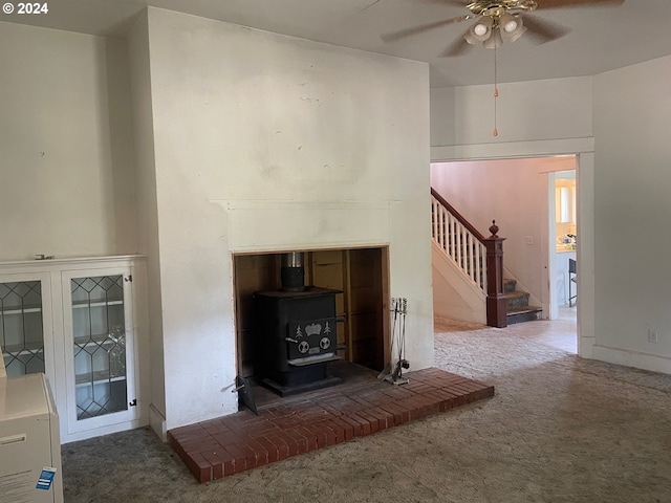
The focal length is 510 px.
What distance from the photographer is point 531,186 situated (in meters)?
7.12

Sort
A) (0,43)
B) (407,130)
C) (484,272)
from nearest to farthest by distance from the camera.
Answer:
(0,43)
(407,130)
(484,272)

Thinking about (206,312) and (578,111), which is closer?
(206,312)

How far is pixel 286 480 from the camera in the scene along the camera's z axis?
2.62 m

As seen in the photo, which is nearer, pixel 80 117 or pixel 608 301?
pixel 80 117

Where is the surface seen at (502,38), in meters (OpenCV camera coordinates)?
(0.94, -1.20, 2.84)

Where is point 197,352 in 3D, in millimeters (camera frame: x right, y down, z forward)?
(-883, 648, 3244)

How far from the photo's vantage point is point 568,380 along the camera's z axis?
13.5ft

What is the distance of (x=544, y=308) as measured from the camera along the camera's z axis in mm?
7012

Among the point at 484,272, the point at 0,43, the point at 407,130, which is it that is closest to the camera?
the point at 0,43

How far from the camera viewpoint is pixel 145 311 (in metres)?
3.39

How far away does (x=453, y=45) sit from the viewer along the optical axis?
3.79m

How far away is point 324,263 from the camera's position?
173 inches

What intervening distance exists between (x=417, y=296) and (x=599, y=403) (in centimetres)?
152

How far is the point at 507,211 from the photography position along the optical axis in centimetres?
748

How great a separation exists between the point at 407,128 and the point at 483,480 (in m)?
2.68

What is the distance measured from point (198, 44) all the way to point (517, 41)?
2308 millimetres

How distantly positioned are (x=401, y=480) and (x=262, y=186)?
2.01 m

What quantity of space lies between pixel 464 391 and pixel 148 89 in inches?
117

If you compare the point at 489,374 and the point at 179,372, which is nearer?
the point at 179,372

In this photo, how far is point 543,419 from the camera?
3320mm

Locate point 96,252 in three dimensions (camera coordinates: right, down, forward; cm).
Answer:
(-162, 0, 344)

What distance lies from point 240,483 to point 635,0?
141 inches
